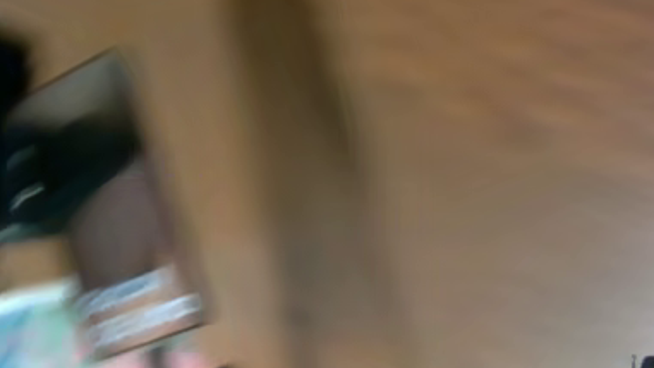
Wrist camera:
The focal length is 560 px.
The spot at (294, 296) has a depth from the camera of 47.5 centimetres.
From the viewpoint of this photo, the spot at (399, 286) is 33.2 centimetres away.
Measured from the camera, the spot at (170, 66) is 70.2 centimetres away.
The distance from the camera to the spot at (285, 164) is 45.3 centimetres.
